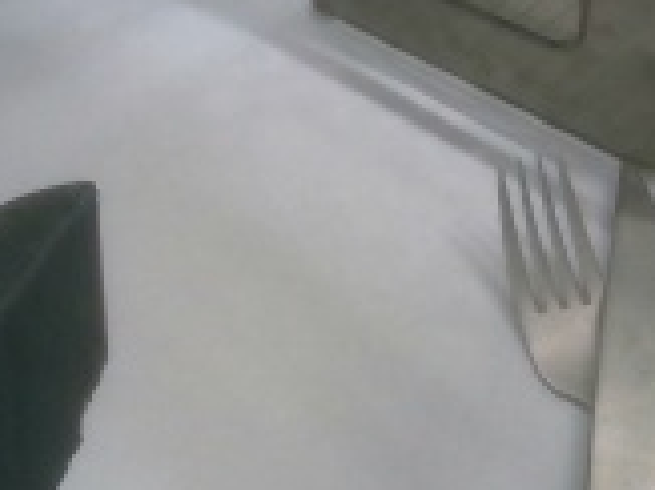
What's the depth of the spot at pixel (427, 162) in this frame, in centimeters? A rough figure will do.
27
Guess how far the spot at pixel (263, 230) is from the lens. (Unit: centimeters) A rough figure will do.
25
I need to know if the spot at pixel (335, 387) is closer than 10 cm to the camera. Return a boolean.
false
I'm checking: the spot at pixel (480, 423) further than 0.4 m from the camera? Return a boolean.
false
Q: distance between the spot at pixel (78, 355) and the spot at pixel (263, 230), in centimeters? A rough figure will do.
17
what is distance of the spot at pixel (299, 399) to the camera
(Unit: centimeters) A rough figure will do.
22
